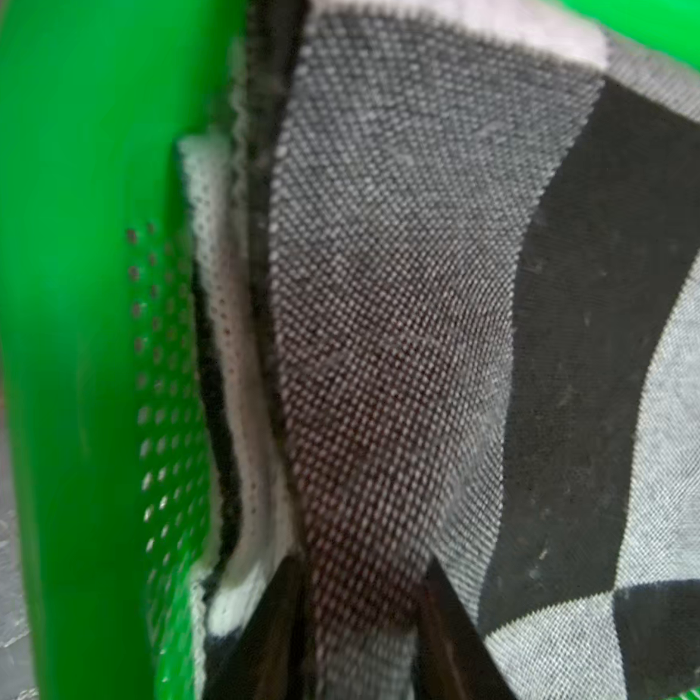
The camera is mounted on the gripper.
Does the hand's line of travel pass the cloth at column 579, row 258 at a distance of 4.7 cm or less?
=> no
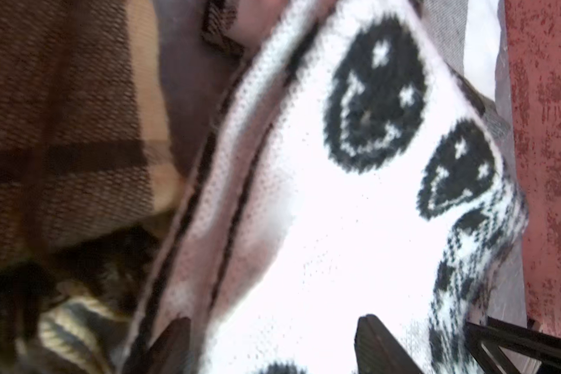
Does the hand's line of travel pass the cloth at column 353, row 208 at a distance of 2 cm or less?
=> no
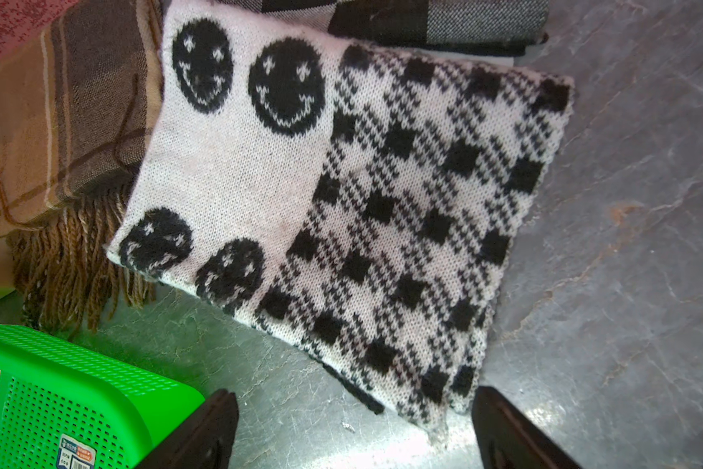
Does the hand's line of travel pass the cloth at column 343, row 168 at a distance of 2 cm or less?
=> no
